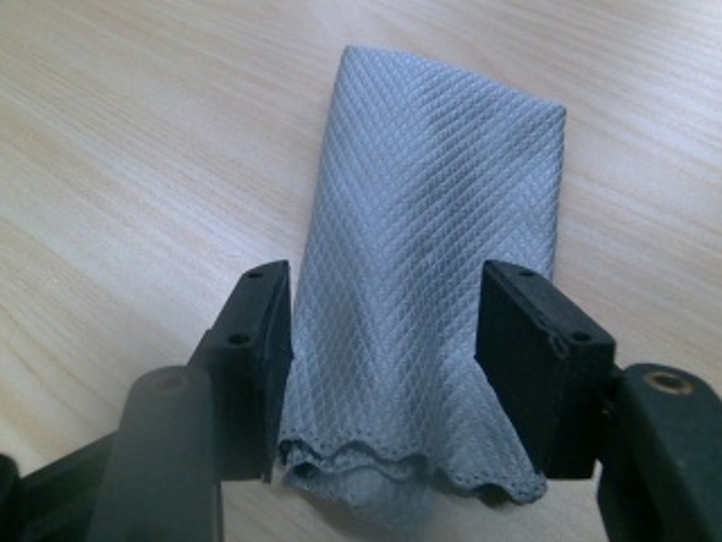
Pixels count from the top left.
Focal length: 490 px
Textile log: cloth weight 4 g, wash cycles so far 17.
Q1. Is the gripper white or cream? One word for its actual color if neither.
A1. Black

Q2. What distance is there between the cloth at (429,193) and point (398,398)? Answer in mm.
A2. 59 mm

Q3. whats closer to the camera point (608,455) or the cloth at (429,193)
A3. Point (608,455)

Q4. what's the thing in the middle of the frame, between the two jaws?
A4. It's a folded grey-blue cloth with a diamond texture.

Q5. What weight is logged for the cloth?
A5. The cloth is logged at 4 g.

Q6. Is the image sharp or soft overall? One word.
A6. Soft

Q7. how far away is point (398,193) from the camera in this shot
Answer in mm.
A7. 135 mm

